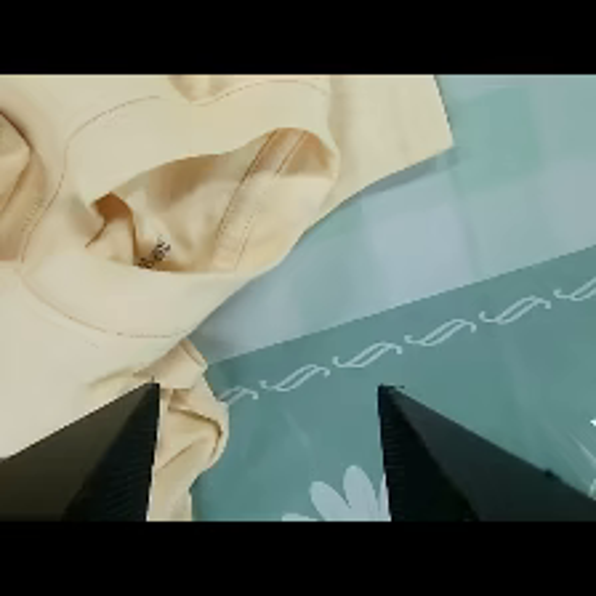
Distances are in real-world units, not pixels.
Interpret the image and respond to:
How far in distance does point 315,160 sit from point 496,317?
4.33 inches

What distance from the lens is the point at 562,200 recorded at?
27.8cm

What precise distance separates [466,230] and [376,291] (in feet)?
0.156

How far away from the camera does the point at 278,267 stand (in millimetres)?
282

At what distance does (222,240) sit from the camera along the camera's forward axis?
10.58 inches

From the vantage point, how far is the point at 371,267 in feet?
0.929

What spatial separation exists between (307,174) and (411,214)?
0.164 feet

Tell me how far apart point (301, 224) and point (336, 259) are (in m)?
0.025

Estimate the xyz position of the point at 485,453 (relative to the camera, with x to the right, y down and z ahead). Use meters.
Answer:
(0.029, 0.020, 0.088)

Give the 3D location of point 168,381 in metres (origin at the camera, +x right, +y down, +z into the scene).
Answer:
(-0.047, 0.032, 0.278)

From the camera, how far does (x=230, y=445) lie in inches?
11.97

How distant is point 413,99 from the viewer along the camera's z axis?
0.265m

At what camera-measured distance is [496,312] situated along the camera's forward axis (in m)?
0.290

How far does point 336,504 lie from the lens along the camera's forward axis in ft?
1.028

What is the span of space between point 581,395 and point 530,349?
0.114ft

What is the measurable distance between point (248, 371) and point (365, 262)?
7.3 centimetres

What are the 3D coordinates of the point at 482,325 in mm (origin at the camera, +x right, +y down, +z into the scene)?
(94, 8, 292)

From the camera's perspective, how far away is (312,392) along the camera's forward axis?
0.978 feet
